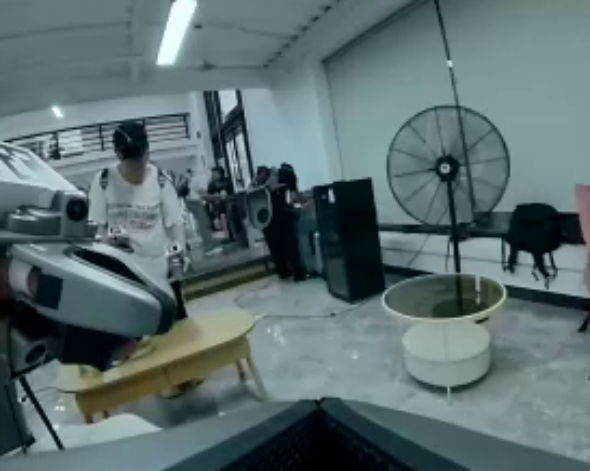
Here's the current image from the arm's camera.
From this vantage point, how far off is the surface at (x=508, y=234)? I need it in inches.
approximately 82.0 in

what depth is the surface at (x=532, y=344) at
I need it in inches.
approximately 60.2 in

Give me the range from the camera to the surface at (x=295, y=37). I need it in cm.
approximately 362.6 cm

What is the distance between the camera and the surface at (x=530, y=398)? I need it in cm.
approximately 115.6 cm

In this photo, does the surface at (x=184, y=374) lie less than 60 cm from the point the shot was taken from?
nope

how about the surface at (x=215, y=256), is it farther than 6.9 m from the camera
nope

